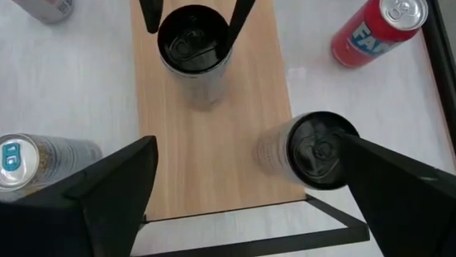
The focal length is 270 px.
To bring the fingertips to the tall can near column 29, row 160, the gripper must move 190 mm left, 75 mm down and 114 mm forward.
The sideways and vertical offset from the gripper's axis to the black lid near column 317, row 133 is 55 mm right and 28 mm down.
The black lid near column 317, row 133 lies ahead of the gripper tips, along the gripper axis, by 76 mm.
